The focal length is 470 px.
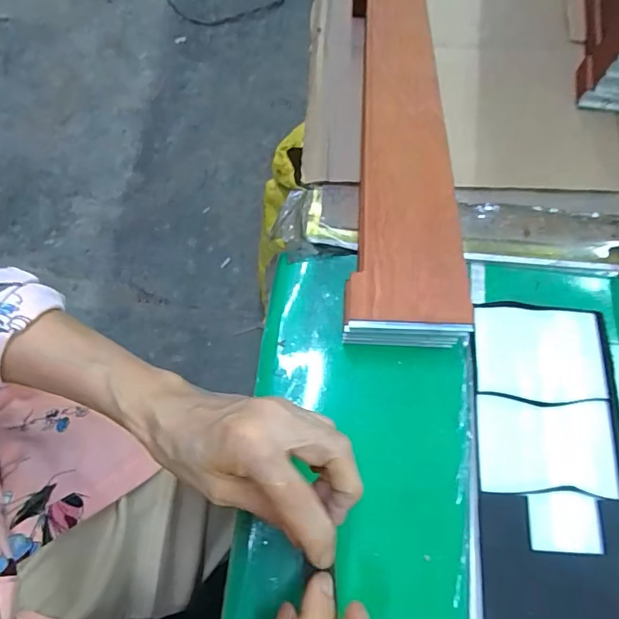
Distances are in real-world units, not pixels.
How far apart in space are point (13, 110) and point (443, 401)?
4.789ft

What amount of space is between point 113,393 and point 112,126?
4.221 feet

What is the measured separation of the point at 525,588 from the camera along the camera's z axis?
0.967ft

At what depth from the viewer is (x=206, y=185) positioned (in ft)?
3.955

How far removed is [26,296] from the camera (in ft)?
0.977

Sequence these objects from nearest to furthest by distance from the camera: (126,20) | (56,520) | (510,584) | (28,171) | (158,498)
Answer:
(510,584) < (56,520) < (158,498) < (28,171) < (126,20)

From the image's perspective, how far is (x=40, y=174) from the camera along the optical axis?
1.222 metres

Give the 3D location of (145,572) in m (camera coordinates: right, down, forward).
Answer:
(-0.136, 0.219, 0.390)

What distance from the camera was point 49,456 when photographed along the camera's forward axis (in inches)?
14.04

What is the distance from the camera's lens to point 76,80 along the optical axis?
133.6 cm

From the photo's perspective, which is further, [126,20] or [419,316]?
[126,20]

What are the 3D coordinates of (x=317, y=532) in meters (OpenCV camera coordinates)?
(0.003, 0.101, 0.211)

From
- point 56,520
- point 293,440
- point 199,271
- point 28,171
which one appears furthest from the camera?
point 28,171

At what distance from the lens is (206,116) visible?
1249 millimetres

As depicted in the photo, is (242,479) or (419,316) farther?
(419,316)

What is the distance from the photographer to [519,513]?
0.969 feet

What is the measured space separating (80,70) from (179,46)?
0.929ft

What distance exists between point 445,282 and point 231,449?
6.88 inches

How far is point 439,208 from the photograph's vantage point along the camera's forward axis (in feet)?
1.040

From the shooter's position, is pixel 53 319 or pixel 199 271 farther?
pixel 199 271

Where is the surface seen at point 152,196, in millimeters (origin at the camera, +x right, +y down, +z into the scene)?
(-389, -281, 1181)

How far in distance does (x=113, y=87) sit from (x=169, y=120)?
0.695 ft

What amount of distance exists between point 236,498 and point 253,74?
1.282 m
